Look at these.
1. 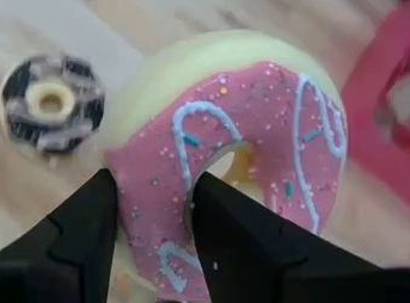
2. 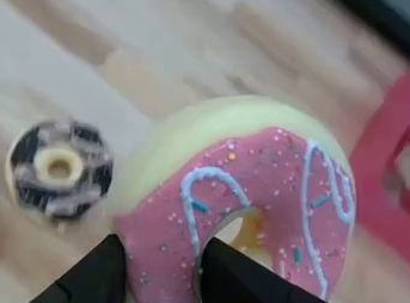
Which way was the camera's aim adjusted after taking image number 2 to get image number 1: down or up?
down
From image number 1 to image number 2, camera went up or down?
up
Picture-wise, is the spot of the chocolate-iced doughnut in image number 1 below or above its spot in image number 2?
above
